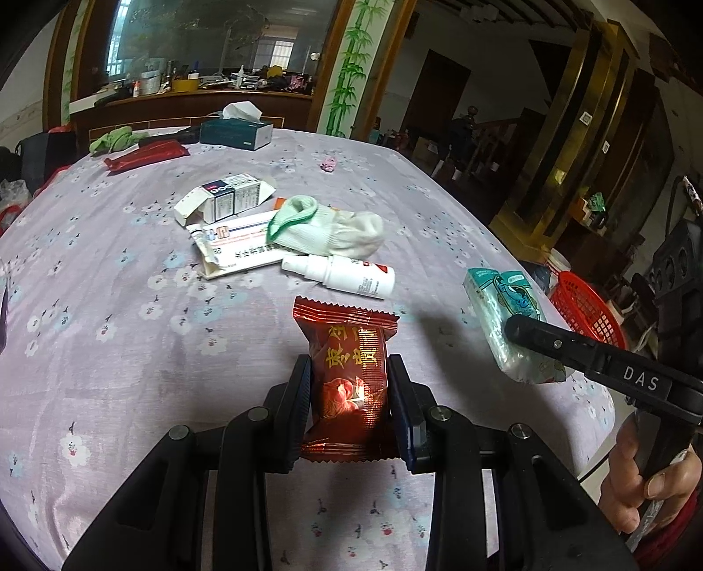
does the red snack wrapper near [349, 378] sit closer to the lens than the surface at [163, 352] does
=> Yes.
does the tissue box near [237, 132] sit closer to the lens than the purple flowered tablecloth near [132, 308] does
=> No.
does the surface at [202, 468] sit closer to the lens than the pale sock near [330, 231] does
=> Yes.
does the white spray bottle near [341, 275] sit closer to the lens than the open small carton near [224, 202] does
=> Yes.
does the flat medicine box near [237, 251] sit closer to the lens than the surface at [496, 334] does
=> No.
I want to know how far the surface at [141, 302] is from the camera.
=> 17.5 centimetres.
